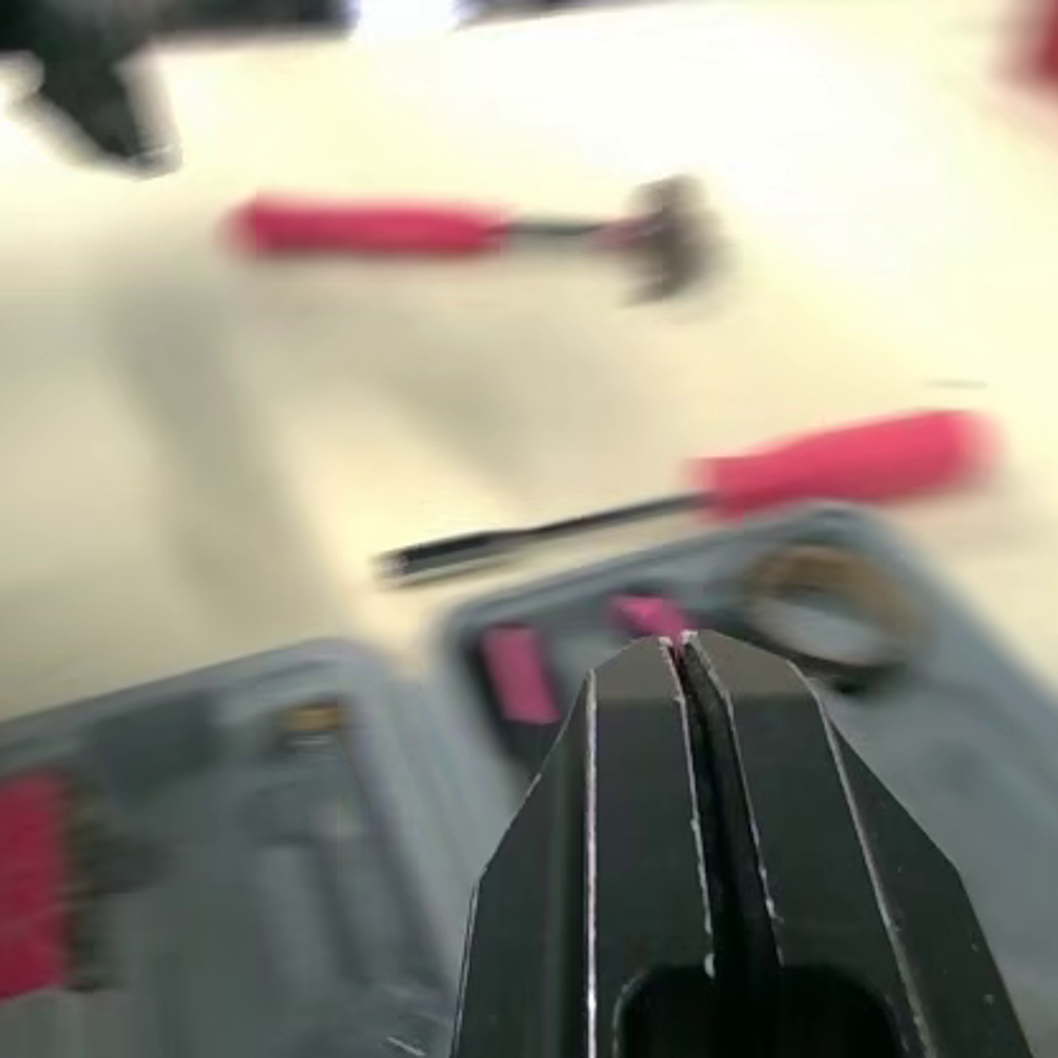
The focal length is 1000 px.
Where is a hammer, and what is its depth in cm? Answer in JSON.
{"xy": [663, 234], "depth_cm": 40.0}
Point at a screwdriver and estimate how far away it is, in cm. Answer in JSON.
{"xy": [894, 457], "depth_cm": 27.8}
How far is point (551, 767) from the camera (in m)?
0.07
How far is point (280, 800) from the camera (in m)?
0.19
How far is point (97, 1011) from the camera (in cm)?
15.9
